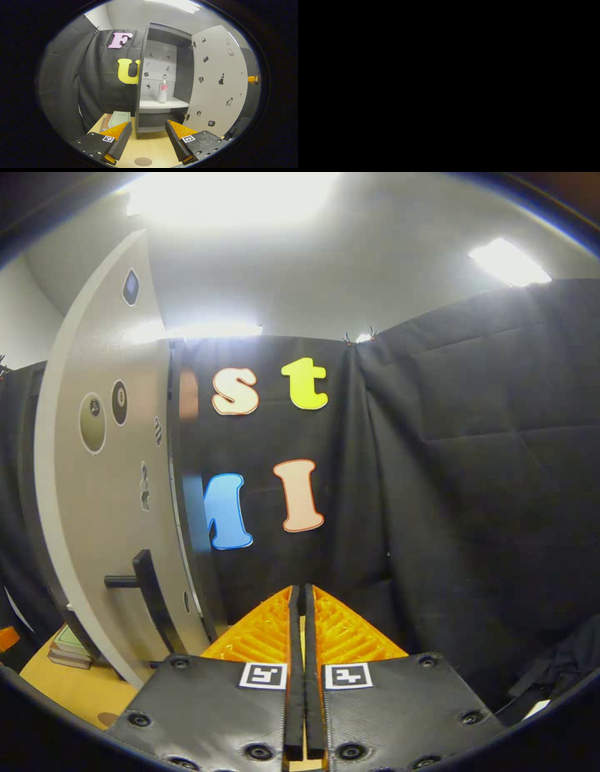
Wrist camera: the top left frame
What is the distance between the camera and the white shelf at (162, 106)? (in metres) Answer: 0.43 m
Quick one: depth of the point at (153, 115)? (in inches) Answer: 25 in
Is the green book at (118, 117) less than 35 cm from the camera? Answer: No
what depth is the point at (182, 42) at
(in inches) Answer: 21 in
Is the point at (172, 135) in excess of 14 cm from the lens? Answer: No
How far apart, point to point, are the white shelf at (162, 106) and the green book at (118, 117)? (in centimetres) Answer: 42 cm
